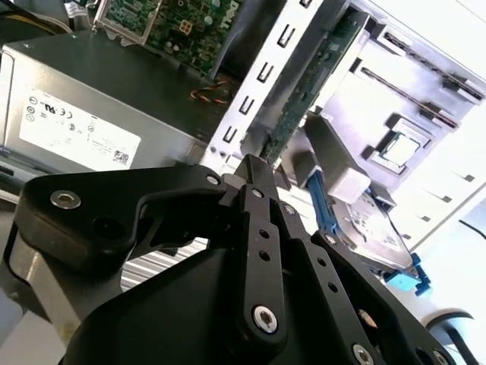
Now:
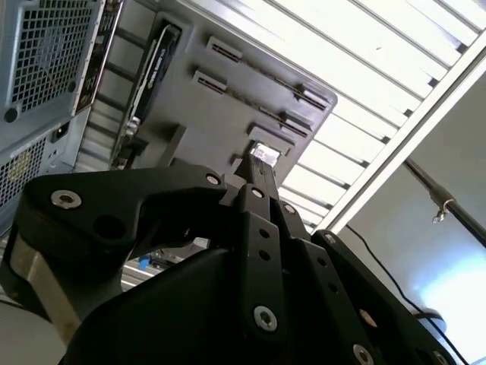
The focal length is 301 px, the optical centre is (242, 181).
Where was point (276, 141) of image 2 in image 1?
[417, 133]
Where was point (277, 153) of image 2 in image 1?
[416, 145]
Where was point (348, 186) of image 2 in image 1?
[472, 178]
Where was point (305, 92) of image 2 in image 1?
[467, 82]
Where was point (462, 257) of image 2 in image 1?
out of view
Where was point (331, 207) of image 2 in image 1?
[449, 200]
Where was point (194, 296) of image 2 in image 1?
on the gripper
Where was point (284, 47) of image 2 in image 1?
[445, 37]
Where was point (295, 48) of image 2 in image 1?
[456, 37]
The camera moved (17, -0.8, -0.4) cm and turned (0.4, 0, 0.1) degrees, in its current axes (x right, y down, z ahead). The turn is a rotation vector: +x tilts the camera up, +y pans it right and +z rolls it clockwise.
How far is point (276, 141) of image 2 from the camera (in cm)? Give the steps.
Same point in image 1: (417, 133)
Lens distortion: small
Without the rotation = (417, 133) rotated by (-0.4, 0, -0.1) degrees = (417, 135)
Shift in x = 417 − 276 = 141 px
Pixels from centre = 417 − 242 = 175 px
Depth = (focal length × move right − pixels from centre × move ahead) ÷ shift = (301 × 17 − 175 × (-0.4)) ÷ 141 = (5117 − (-70)) ÷ 141 = 5187 ÷ 141 = 36.8 cm
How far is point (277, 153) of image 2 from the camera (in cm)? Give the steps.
Same point in image 1: (416, 145)
Lens distortion: small
Without the rotation = (416, 145) rotated by (-0.4, 0, -0.1) degrees = (416, 147)
Shift in x = 416 − 277 = 139 px
Pixels from centre = 416 − 242 = 174 px
Depth = (focal length × move right − pixels from centre × move ahead) ÷ shift = (301 × 17 − 174 × (-0.4)) ÷ 139 = (5117 − (-69.6)) ÷ 139 = 5186.6 ÷ 139 = 37.3 cm
